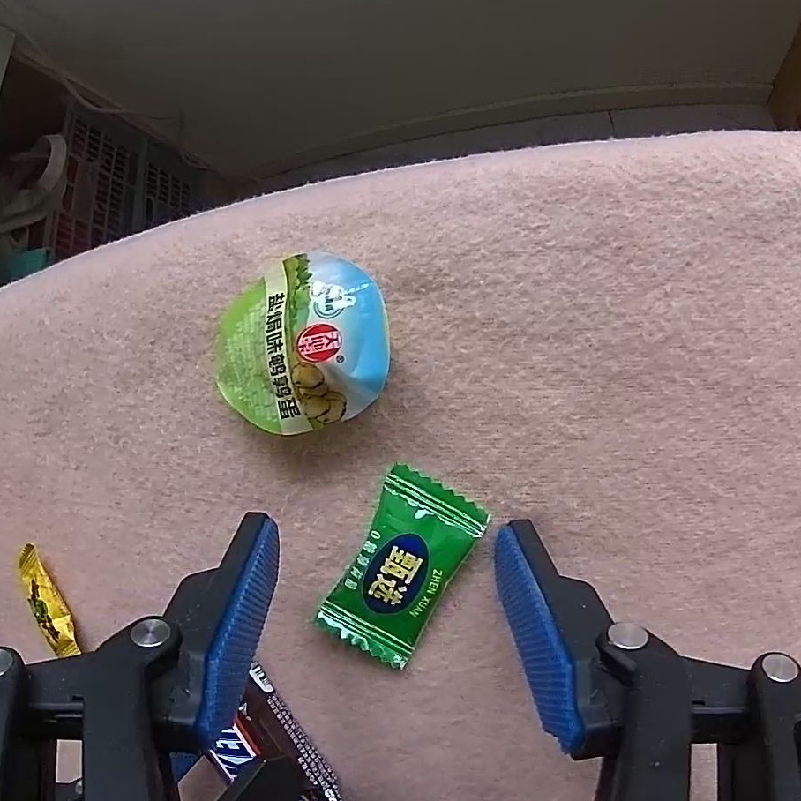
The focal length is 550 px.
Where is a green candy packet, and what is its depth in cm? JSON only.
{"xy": [422, 533], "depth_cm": 12.0}
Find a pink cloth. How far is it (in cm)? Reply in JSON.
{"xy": [771, 381], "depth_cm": 10.0}
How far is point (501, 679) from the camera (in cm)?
11.9
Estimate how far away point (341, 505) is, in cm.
13.3
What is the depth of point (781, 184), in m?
0.098
